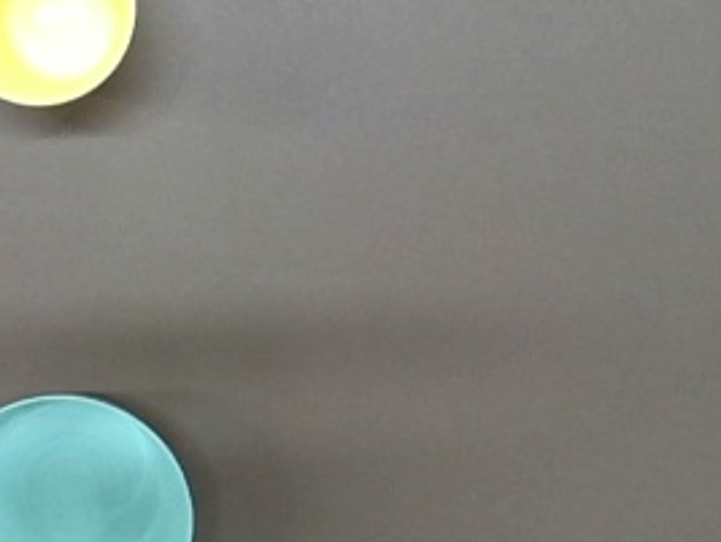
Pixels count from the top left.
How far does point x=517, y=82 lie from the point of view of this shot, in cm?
Estimated at 51 cm.

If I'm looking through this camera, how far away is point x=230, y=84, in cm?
49 cm from the camera.

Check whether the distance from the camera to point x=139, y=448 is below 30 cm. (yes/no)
No.

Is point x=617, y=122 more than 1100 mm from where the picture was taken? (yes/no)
No.

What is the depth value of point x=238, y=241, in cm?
50 cm or so.

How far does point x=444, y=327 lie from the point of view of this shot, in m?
The camera is 0.53 m from point x=444, y=327.

